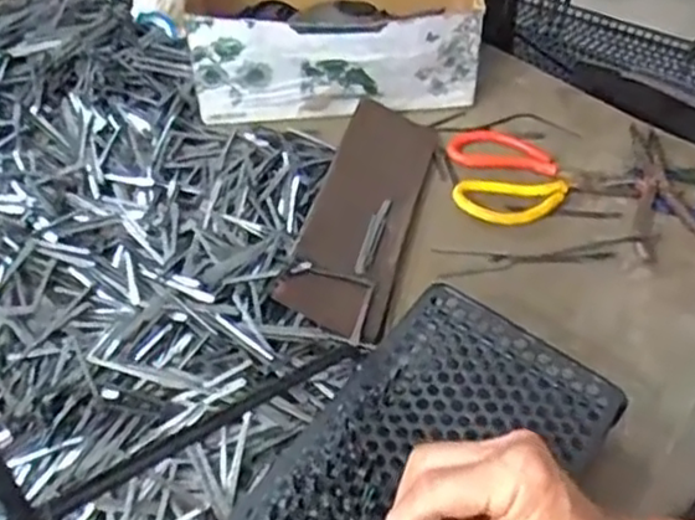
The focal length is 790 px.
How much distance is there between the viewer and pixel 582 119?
31.23 inches

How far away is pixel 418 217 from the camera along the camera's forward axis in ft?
2.274

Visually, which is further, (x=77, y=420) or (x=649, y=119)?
(x=649, y=119)

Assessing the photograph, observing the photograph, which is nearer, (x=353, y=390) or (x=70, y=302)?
(x=353, y=390)

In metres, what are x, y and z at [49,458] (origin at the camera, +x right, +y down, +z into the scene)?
(-0.194, 0.129, 0.515)

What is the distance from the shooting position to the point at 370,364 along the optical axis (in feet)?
1.670

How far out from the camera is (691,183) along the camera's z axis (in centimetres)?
73.2

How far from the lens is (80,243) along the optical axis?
2.136 ft

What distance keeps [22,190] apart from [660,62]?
0.820 metres

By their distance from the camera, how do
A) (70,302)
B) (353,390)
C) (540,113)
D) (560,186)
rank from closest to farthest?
(353,390) < (70,302) < (560,186) < (540,113)

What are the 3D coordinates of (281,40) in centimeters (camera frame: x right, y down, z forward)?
(-6.1, -20.1, 71.5)

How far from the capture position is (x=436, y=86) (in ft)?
2.541

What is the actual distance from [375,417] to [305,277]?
15.2cm

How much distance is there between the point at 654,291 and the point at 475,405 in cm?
23.9

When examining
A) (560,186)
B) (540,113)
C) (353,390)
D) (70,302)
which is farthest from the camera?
(540,113)

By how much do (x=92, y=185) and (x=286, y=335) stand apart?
24.5cm

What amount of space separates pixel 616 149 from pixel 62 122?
541 millimetres

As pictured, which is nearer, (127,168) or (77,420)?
(77,420)

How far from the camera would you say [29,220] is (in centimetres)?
66.4

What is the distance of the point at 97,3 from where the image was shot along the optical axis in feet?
2.855

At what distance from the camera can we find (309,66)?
0.740 metres

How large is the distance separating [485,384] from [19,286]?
1.229ft

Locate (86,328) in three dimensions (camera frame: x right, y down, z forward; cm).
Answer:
(-19.2, 5.0, 58.0)
